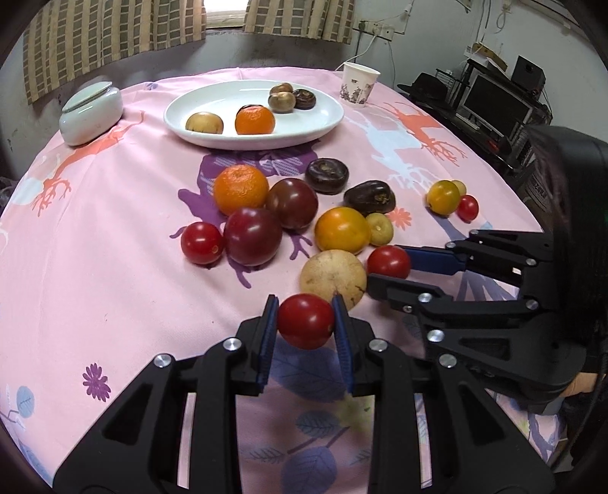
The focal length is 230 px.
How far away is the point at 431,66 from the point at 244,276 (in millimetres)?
1600

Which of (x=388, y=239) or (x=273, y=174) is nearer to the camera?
(x=388, y=239)

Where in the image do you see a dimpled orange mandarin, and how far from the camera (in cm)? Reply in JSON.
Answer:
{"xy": [240, 189], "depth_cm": 16.5}

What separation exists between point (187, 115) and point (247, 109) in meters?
0.126

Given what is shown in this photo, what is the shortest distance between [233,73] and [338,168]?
1.445 feet

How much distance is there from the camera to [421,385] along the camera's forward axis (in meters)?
0.061

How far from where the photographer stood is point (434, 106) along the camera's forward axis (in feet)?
2.898

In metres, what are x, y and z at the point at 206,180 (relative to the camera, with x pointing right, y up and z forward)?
(-0.095, 0.059, 0.208)

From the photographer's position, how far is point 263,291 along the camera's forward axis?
15.3 cm

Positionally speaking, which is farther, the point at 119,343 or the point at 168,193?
the point at 168,193

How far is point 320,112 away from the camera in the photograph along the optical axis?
1.081ft

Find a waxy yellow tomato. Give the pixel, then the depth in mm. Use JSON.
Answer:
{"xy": [343, 230], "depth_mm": 157}

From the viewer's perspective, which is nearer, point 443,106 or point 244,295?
point 244,295

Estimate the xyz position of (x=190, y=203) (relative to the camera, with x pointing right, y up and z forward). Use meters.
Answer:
(-0.100, 0.033, 0.187)

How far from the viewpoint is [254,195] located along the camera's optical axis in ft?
0.553

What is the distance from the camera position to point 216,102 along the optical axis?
31.9 cm

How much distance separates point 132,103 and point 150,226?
386 millimetres

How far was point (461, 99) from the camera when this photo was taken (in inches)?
41.72

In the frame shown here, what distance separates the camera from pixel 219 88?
327 millimetres

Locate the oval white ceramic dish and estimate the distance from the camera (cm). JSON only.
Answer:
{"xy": [327, 114], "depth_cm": 31.7}

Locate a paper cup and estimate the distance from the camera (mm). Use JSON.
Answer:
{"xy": [359, 86], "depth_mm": 353}
